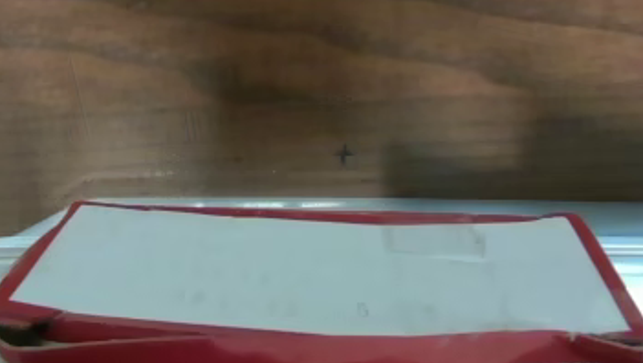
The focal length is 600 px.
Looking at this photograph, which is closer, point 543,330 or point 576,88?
point 543,330

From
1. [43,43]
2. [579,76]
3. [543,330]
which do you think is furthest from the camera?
[579,76]

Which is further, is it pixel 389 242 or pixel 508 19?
pixel 508 19

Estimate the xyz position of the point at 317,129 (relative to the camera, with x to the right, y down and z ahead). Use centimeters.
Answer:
(-0.1, -1.6, 19.0)

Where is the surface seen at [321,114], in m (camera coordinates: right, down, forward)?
(0.000, -0.020, 0.189)

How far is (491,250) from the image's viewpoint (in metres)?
0.072

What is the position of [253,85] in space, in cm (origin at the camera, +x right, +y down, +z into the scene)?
(-2.1, -2.9, 18.5)

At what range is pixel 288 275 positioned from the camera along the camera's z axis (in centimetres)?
6.5

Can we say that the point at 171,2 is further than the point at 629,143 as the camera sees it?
No

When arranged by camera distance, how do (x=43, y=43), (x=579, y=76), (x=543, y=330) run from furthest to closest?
(x=579, y=76)
(x=43, y=43)
(x=543, y=330)

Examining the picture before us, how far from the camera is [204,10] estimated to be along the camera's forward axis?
0.179 meters

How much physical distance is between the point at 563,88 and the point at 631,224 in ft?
0.170

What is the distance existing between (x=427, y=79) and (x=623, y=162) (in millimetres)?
74

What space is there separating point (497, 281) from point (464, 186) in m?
0.135

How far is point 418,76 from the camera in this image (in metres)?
0.190

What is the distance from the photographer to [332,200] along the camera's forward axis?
19.5 centimetres

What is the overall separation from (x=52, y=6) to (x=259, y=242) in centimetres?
13.8

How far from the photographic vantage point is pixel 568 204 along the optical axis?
0.204 meters

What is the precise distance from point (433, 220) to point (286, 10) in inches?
4.79

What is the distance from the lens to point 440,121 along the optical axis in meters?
0.194

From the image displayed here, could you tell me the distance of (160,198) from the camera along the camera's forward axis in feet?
0.616

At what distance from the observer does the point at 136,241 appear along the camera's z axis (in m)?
0.070

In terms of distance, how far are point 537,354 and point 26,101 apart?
167 millimetres
